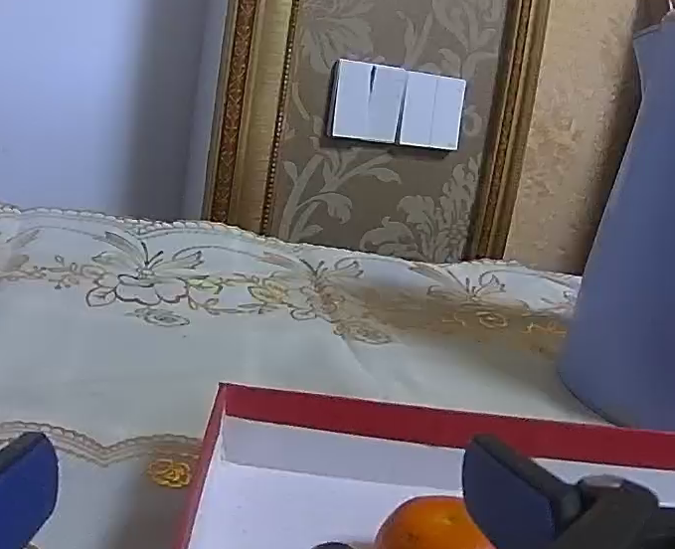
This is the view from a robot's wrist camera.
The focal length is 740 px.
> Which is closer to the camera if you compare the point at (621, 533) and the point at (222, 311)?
the point at (621, 533)
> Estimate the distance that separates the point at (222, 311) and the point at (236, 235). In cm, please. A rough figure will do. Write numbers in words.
sixteen centimetres
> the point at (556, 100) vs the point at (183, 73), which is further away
the point at (556, 100)
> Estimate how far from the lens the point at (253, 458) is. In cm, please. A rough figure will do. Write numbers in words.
twenty-nine centimetres
